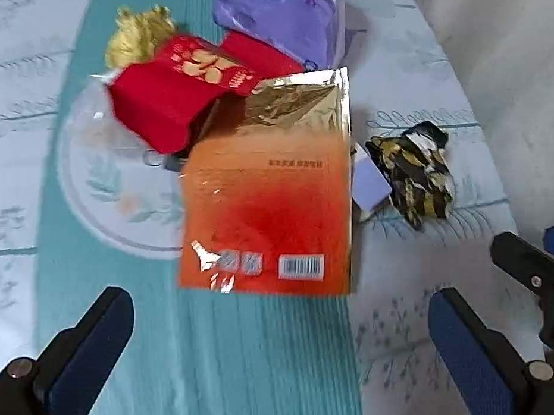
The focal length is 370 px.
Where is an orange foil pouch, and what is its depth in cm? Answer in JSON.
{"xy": [272, 198], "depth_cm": 23.4}
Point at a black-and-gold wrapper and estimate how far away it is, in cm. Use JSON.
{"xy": [415, 169], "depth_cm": 24.4}
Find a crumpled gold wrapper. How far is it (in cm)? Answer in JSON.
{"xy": [138, 38], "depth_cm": 27.3}
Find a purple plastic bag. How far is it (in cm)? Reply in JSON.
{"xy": [284, 2], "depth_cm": 32.4}
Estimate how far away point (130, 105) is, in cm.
24.0
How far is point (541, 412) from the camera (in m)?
0.050
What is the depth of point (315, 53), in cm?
30.8
